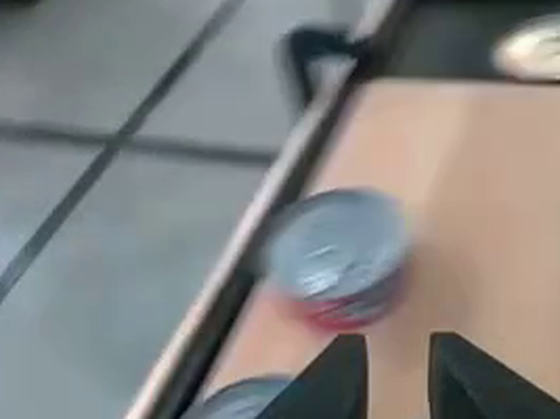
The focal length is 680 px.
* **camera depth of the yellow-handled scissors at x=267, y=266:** Can't see any yellow-handled scissors.
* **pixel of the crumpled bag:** Not visible.
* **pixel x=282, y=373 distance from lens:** 39 centimetres.
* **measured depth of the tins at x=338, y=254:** 39 centimetres.
